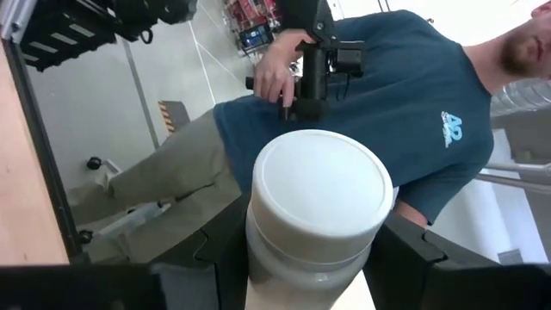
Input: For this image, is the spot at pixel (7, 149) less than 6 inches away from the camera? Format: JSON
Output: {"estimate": false}
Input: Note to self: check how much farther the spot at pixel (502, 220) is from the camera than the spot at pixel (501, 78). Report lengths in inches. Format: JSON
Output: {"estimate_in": 91.4}
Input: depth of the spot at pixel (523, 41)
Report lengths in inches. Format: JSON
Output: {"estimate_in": 21.2}
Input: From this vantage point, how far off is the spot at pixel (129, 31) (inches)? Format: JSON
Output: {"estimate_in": 24.3}
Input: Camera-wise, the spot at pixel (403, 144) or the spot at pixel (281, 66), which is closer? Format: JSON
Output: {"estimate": "spot at pixel (281, 66)"}
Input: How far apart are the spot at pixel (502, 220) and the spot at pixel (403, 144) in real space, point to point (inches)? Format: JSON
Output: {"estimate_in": 127.4}
